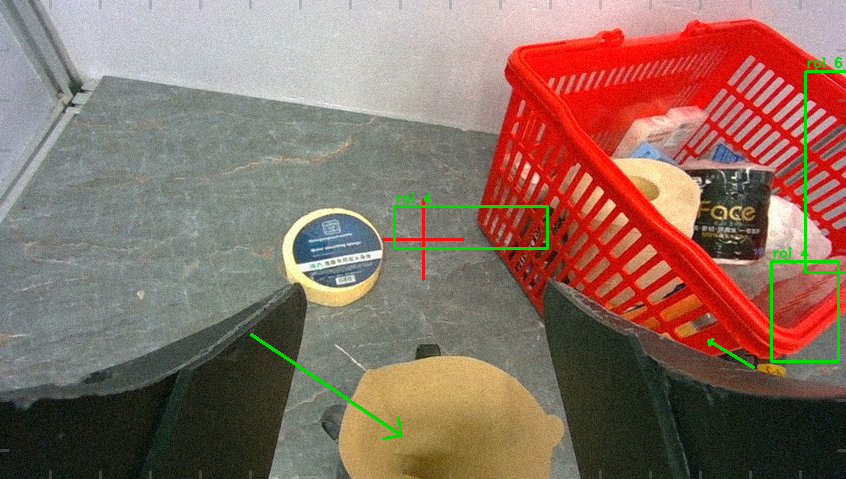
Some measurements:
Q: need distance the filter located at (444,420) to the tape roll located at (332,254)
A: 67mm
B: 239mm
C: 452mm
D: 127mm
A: B
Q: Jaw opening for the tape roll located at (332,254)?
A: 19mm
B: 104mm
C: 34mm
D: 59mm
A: B
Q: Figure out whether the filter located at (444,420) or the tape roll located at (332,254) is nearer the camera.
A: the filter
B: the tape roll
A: A
